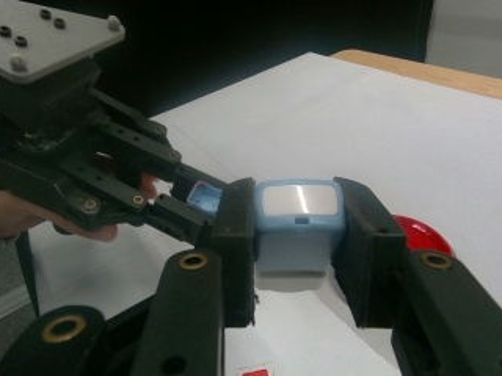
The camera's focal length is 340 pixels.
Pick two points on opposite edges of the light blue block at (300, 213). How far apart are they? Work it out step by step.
Physical size ≈ 2.7 cm
Endpoints: (300, 179), (300, 273)
Size in the image = 273 - 179 = 94 px
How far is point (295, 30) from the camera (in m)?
0.738
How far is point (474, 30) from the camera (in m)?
1.420
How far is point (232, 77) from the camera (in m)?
0.652
